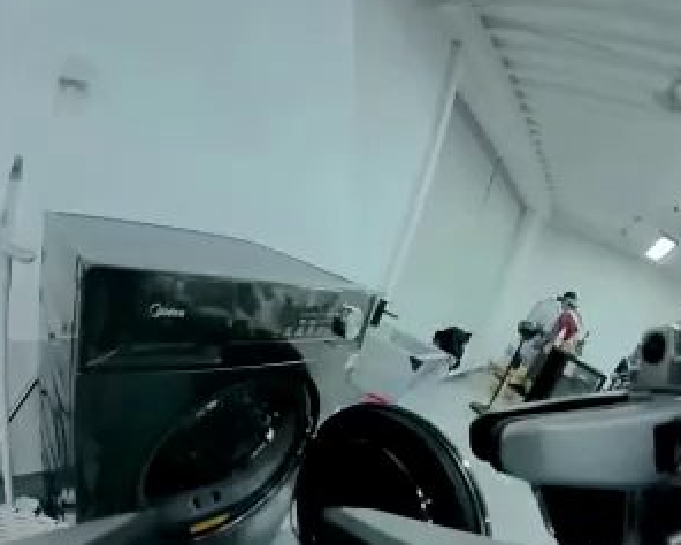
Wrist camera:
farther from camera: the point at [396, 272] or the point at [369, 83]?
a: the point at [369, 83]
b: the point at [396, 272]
b
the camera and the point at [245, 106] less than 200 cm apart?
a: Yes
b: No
a
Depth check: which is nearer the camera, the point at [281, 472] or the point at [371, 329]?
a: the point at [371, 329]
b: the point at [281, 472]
b
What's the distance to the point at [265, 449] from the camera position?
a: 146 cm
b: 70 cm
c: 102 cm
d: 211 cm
b
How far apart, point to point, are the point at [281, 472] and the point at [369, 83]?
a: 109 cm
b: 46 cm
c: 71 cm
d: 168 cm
d
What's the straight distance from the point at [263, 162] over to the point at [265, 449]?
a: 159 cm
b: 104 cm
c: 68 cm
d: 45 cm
b
